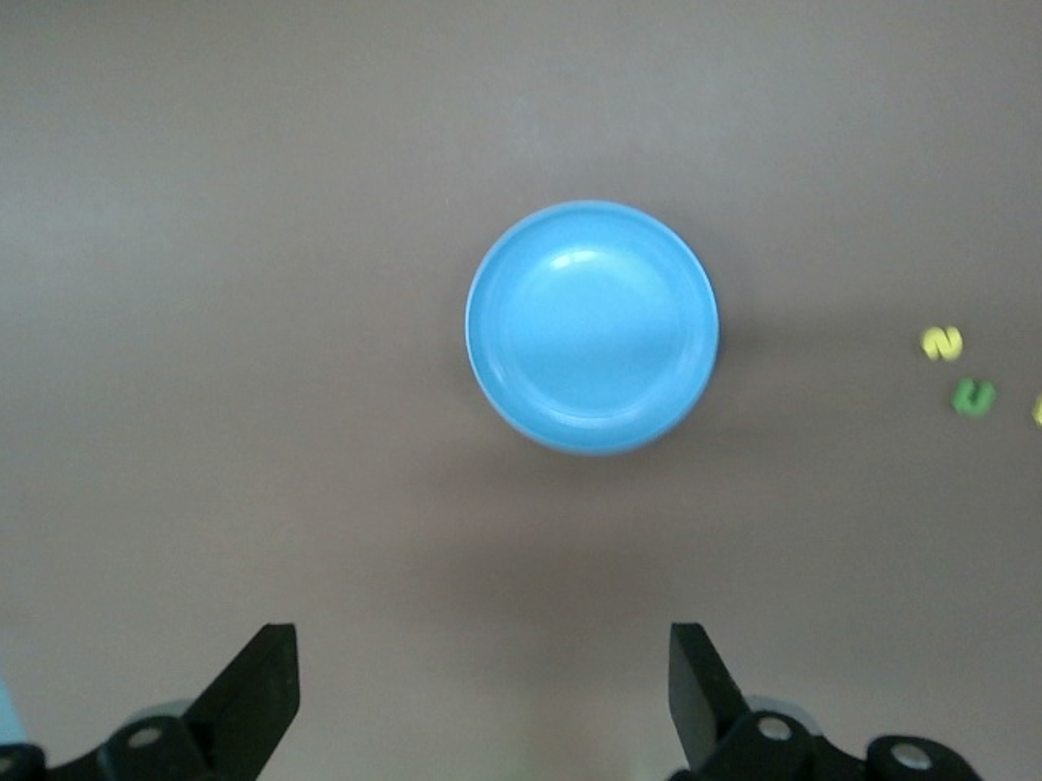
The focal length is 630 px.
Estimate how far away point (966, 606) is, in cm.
52.6
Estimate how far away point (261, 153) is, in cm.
54.0
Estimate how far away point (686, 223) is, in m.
0.49
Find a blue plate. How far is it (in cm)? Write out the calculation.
Position in the image: (591, 305)
Edges: (466, 327), (718, 327)
Span in the image = 718 - 466 = 252 px
Real span ~ 19.9 cm
Distance from the camera = focal length * real span / span in the image = 630 * 19.9 / 252 = 49.8 cm
